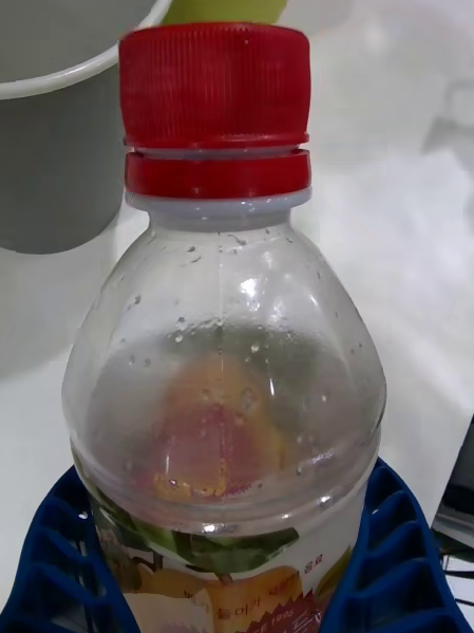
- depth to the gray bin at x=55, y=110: 186 millimetres
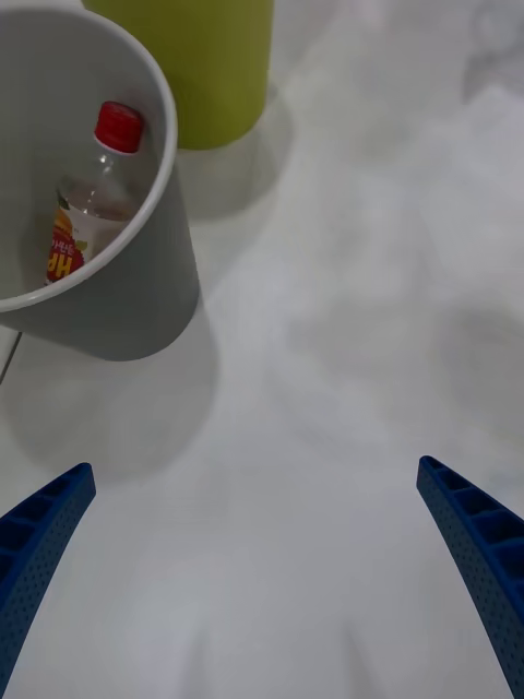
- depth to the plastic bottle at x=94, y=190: 334 millimetres
